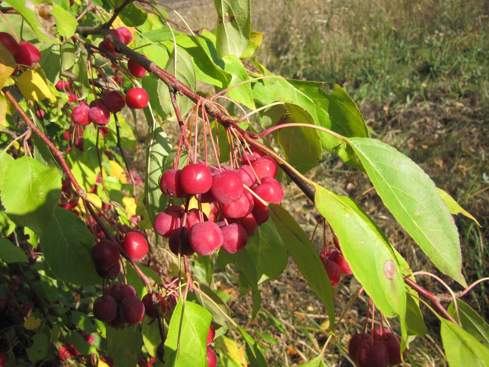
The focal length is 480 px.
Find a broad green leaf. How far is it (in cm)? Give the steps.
Location: (412, 202)
Edges: (360, 137), (465, 286)
Apparent span = √((465 − 360)² + (286 − 137)²) = 182 px
Actual span ≈ 9.1 cm
Depth = focal length × actual span ÷ apparent span = 480 × 9.1 ÷ 182 = 24.0 cm
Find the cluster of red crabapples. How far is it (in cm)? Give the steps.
Location: (223, 202)
Edges: (158, 233), (276, 174)
Apparent span = √((276 − 158)² + (233 − 174)²) = 132 px
Actual span ≈ 7.1 cm
Depth = focal length × actual span ÷ apparent span = 480 × 7.1 ÷ 132 = 25.8 cm
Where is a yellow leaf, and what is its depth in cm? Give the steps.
Location: (33, 86)
Edges: (20, 75), (48, 98)
Apparent span = √((48 − 20)² + (98 − 75)²) = 36 px
Actual span ≈ 2.2 cm
Depth = focal length × actual span ÷ apparent span = 480 × 2.2 ÷ 36 = 29.3 cm
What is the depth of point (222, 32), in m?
0.294
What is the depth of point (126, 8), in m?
0.350
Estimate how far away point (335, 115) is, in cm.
30.5
